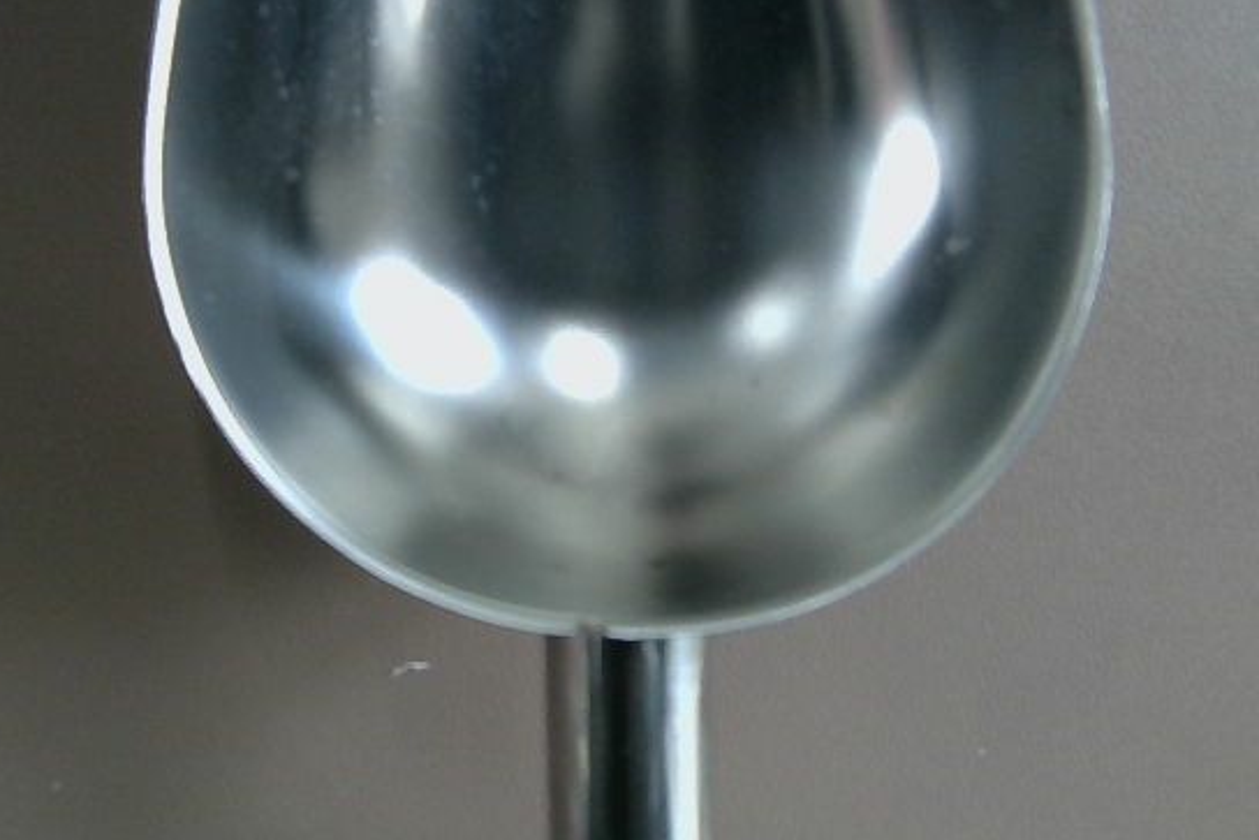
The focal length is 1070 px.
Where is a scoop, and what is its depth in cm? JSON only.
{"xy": [628, 165], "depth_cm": 13.5}
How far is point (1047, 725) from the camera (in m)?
0.18
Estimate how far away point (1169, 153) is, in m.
0.16
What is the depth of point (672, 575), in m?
0.12
